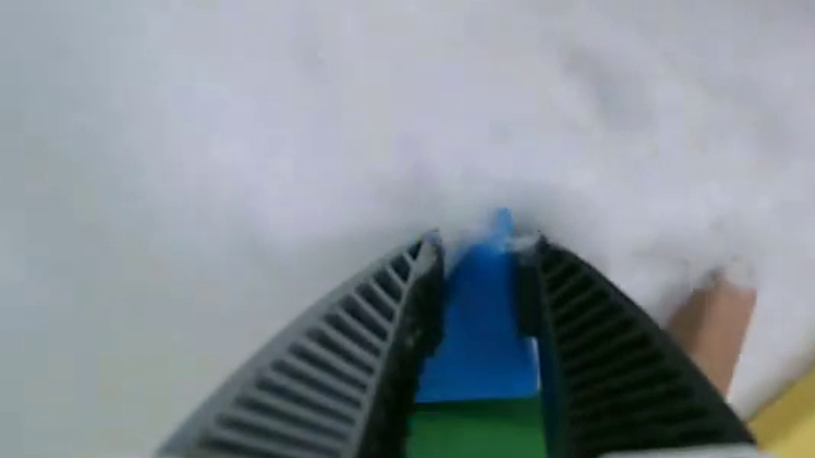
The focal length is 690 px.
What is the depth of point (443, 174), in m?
0.110
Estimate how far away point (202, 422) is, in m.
0.085
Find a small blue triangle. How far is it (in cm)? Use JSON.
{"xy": [483, 359], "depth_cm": 11.8}
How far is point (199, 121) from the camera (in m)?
0.106
